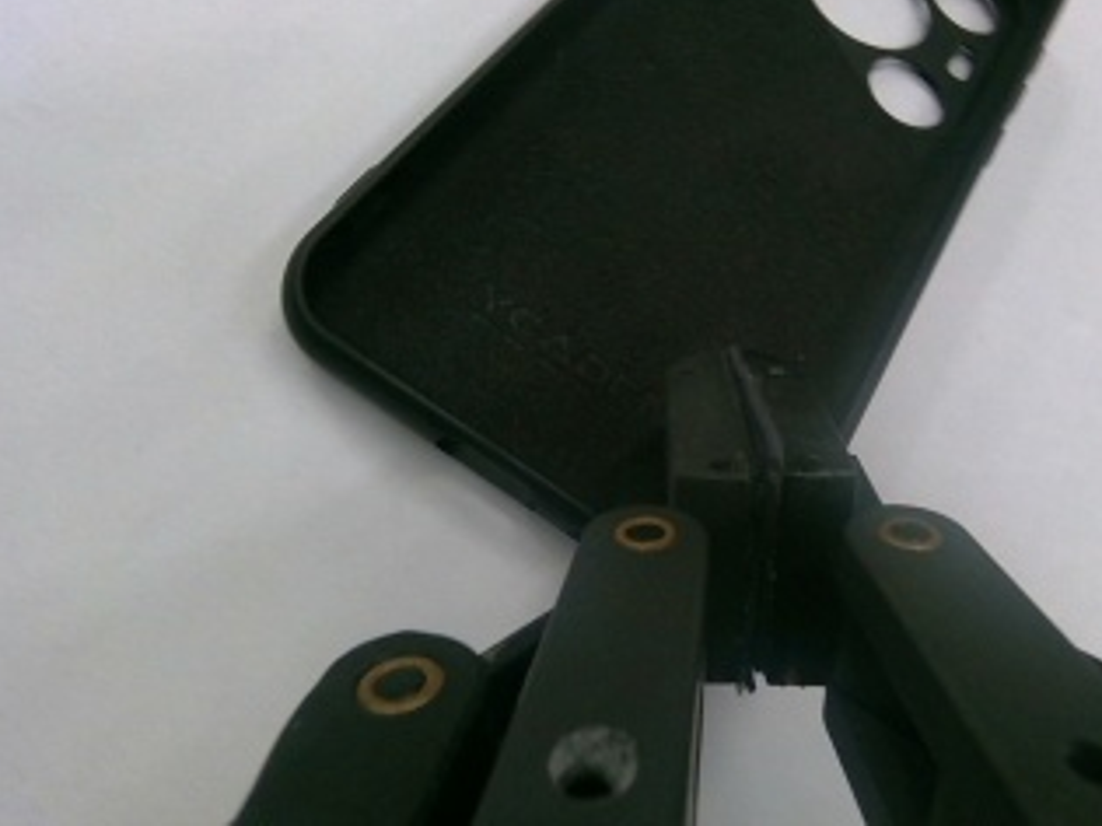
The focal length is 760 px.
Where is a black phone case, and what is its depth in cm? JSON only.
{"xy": [659, 201], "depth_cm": 11.8}
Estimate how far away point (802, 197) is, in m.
0.139
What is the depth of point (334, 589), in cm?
9.5
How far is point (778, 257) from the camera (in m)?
0.129
